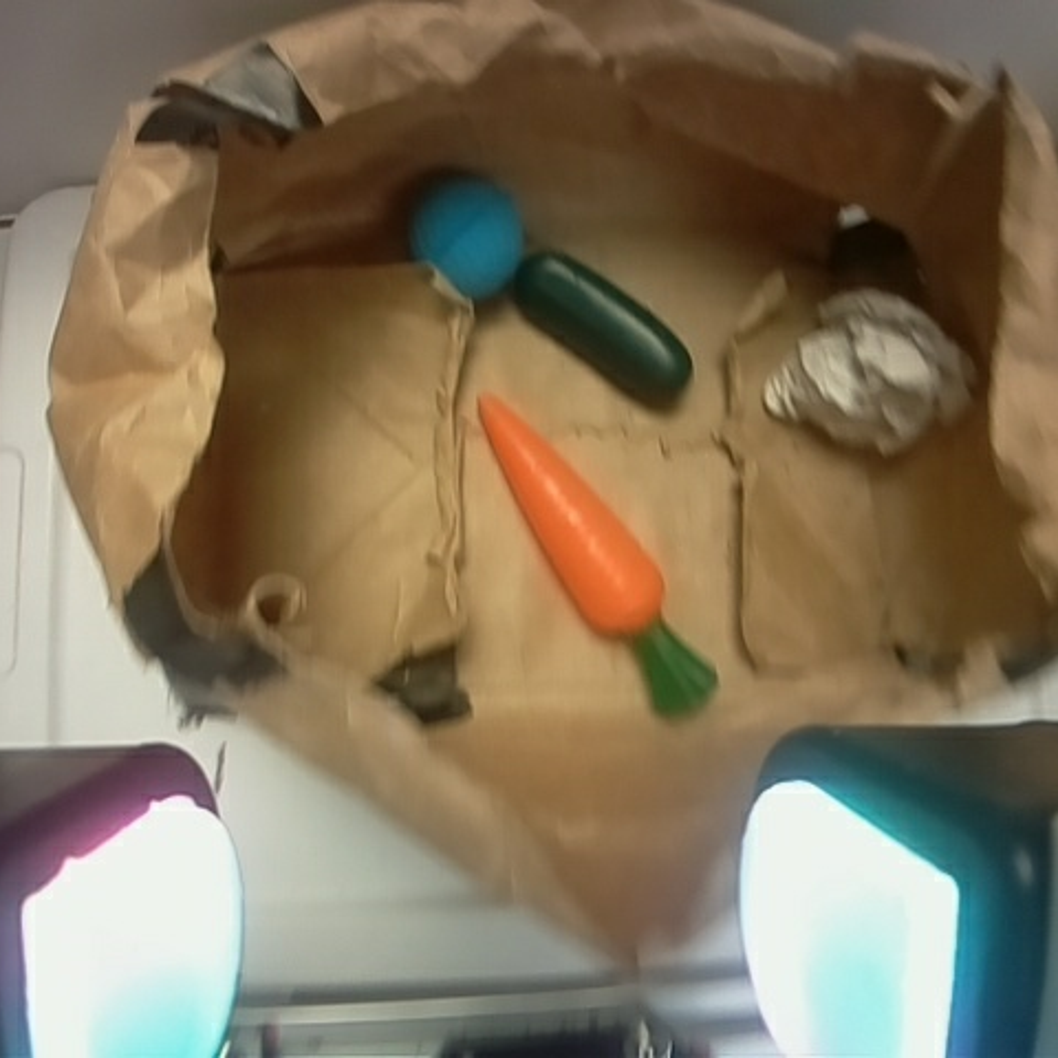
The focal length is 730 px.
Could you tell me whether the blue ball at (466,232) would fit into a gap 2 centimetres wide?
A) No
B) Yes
A) No
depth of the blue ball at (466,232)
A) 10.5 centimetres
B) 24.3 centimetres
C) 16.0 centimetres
B) 24.3 centimetres
